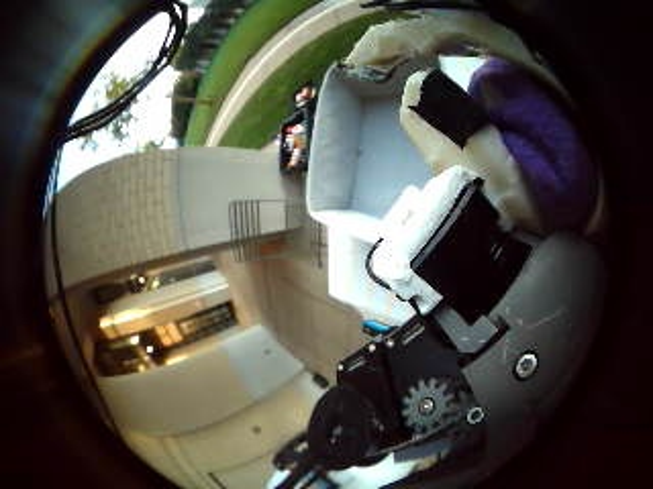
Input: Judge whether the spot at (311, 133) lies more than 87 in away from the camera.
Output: no
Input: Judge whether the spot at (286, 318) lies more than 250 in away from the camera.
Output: no
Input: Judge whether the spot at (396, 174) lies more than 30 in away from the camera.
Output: no
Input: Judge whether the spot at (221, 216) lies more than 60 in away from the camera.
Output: no
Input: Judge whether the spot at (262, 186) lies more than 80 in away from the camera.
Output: no
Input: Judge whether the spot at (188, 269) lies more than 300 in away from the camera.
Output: no
